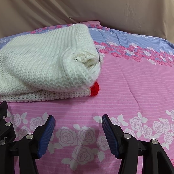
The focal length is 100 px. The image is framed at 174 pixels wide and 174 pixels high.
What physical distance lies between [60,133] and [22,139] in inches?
2.46

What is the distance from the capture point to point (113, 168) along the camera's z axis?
0.291 ft

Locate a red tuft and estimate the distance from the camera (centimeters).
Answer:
(95,89), 15.3 centimeters

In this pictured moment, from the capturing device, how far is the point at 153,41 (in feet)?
1.386

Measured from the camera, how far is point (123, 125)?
0.433 feet

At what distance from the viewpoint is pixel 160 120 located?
0.448 feet

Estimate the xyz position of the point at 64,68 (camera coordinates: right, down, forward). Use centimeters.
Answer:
(-2.5, -2.0, 10.7)

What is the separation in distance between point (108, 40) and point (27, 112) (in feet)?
1.218

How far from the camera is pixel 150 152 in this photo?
0.172ft

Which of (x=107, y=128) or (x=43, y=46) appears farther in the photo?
(x=43, y=46)

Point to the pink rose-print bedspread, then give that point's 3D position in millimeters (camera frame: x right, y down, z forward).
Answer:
(133, 100), at (85, 23, 165)

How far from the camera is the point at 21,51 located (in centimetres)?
14.0

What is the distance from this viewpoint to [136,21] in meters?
0.442

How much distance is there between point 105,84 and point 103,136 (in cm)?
9.6

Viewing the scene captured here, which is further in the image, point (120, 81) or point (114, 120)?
point (120, 81)

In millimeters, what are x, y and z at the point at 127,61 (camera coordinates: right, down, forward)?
(118, -73, 262)

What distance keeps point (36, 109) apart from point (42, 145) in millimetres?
84

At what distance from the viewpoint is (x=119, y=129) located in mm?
88

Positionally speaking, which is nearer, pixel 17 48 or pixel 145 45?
pixel 17 48
